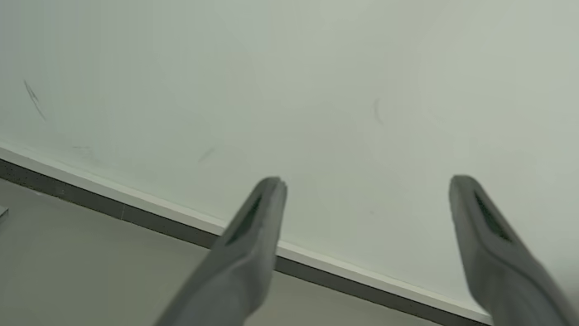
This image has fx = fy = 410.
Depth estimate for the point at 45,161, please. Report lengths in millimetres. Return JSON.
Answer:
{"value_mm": 704}
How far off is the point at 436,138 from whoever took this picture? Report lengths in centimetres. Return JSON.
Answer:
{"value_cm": 58.1}
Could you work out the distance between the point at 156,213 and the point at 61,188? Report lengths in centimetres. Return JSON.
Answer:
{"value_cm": 15.7}
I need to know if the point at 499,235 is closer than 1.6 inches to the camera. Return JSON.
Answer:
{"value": false}
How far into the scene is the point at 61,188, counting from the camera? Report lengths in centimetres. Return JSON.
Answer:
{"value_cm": 72.4}
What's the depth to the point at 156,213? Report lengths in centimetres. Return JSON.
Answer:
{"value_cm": 72.3}
